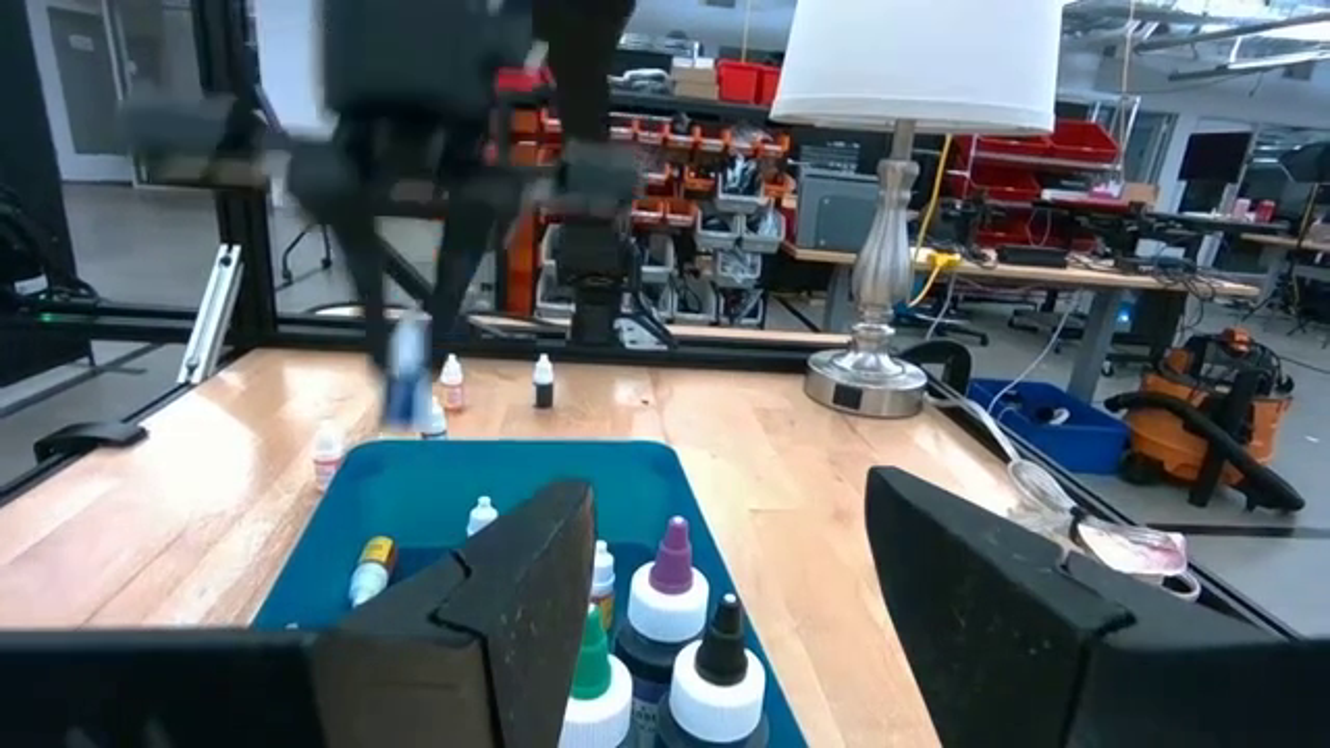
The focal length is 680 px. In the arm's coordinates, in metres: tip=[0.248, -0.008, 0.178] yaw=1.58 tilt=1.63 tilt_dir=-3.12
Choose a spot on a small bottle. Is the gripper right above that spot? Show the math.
Small bottle: pixel (381, 543)
Where the gripper would land: below the image
Gap right in the image ≈ -0.156 m
Gap up in the image ≈ 0.225 m
Image right, in the arm's axes = (cos(yaw), sin(yaw)) = (cos(1.58), sin(1.58)) = (-0.009, 1.000)
Image up, in the arm's axes = (-sin(yaw), cos(yaw)) = (-1.000, -0.009)
Move = gap right * image right + gap up * image up = -0.156 * (-0.009, 1.000) + 0.225 * (-1.000, -0.009) = (-0.224, -0.158) m
New position = tip + move = (0.248, -0.008) + (-0.224, -0.158) = (0.024, -0.166) m
Length of the move = sqrt((-0.224)^2 + (-0.158)^2) = 0.274 m
Lined up (within 0.02 m)? 0.274 >= 0.02, so no
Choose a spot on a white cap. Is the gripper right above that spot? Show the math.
White cap: pixel (713, 709)
Where the gripper would land: below the image
Gap right in the image ≈ 0.010 m
Gap up in the image ≈ 0.054 m
Image right, in the arm's axes = (cos(yaw), sin(yaw)) = (cos(1.58), sin(1.58)) = (-0.009, 1.000)
Image up, in the arm's axes = (-sin(yaw), cos(yaw)) = (-1.000, -0.009)
Move = gap right * image right + gap up * image up = 0.010 * (-0.009, 1.000) + 0.054 * (-1.000, -0.009) = (-0.054, 0.010) m
New position = tip + move = (0.248, -0.008) + (-0.054, 0.010) = (0.194, 0.002) m
Length of the move = sqrt((-0.054)^2 + 0.010^2) = 0.055 m
Lined up (within 0.02 m)? 0.055 >= 0.02, so no
